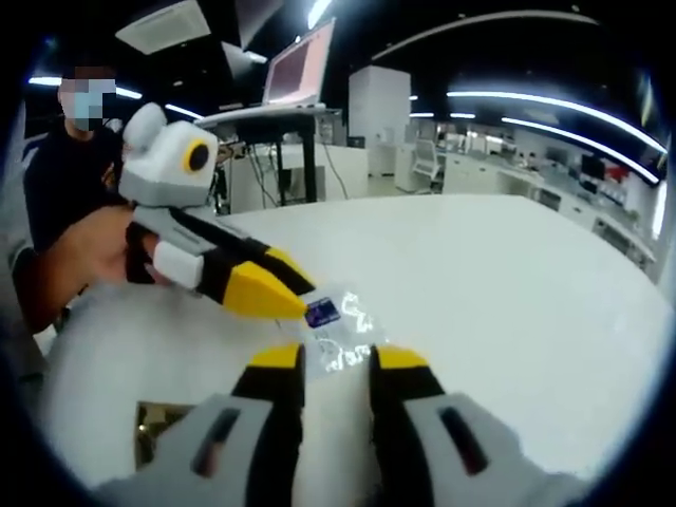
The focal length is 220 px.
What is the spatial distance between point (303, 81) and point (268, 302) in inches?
19.86

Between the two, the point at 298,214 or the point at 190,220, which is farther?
the point at 298,214

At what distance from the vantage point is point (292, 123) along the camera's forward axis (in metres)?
0.48

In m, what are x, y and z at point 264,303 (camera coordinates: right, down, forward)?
(-0.040, 0.029, 0.116)

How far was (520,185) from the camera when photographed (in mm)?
1792

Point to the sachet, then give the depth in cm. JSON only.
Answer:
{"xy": [338, 327], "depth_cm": 15.3}

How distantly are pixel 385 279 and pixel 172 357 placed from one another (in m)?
0.19

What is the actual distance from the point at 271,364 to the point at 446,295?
0.16m

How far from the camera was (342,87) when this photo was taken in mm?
4012

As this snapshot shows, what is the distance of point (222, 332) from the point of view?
0.14 metres

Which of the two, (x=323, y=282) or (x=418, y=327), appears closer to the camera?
(x=418, y=327)

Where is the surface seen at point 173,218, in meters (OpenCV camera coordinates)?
(-0.127, -0.025, 0.137)

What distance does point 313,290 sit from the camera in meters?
0.18

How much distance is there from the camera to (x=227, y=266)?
0.11 metres

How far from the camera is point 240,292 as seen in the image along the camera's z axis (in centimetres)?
11.1

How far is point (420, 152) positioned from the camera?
2845 millimetres

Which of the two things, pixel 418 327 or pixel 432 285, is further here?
pixel 432 285

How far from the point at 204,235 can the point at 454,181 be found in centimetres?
278.0
